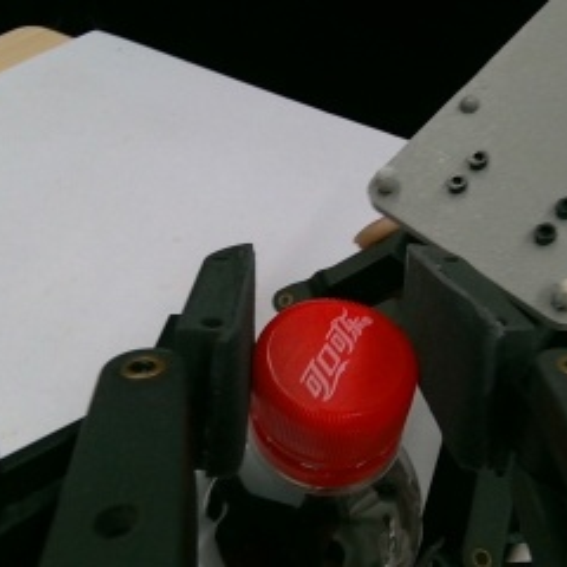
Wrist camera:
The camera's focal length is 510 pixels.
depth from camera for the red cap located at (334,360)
approx. 10 cm
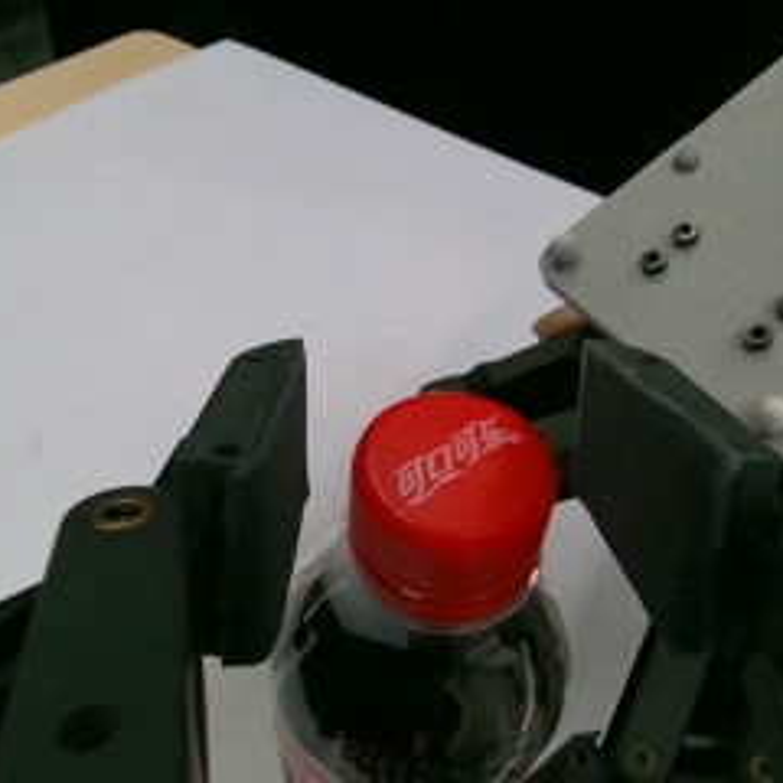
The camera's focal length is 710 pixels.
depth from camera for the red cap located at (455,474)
approx. 11 cm
